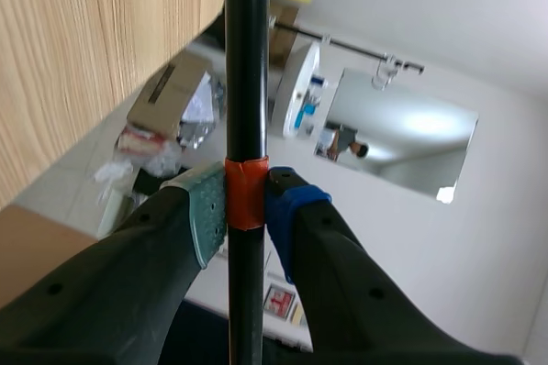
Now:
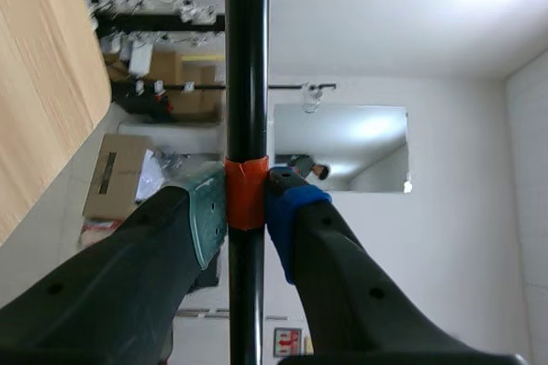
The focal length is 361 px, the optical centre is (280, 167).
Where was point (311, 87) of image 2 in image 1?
[396, 63]
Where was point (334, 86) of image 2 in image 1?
[421, 69]
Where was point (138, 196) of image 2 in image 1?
[184, 116]
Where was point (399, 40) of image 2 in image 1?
[504, 42]
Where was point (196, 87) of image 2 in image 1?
[276, 24]
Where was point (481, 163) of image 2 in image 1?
[534, 199]
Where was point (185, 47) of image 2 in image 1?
out of view
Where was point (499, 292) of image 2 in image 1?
[501, 329]
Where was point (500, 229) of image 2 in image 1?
[527, 270]
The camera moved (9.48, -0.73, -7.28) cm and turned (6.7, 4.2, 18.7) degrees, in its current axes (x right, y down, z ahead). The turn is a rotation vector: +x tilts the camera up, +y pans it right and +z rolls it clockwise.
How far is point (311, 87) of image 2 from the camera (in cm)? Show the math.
Same point in image 1: (396, 63)
Lens distortion: small
Corrected for the turn = (396, 63) rotated by (-6.7, -4.2, -18.7) degrees = (334, 82)
Shift in x = 334 - 311 = 23 px
Pixels from centre = 334 - 280 = 54 px
Depth = (focal length × move right - pixels from centre × move ahead) / shift = (361 × 9.48 - 54 × (-7.28)) / 23 = (3422.28 - (-393.12)) / 23 = 3815.4 / 23 = 165.9 cm
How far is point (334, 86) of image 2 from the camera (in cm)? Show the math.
Same point in image 1: (421, 69)
Lens distortion: small
Corrected for the turn = (421, 69) rotated by (-6.7, -4.2, -18.7) degrees = (358, 81)
Shift in x = 358 - 334 = 24 px
Pixels from centre = 358 - 280 = 78 px
Depth = (focal length × move right - pixels from centre × move ahead) / shift = (361 × 9.48 - 78 × (-7.28)) / 24 = (3422.28 - (-567.84)) / 24 = 3990.12 / 24 = 166.3 cm
